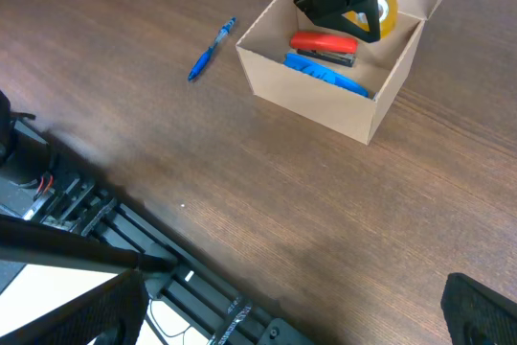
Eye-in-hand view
The gap between the jaw tips and the box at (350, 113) is about 31.3 cm.
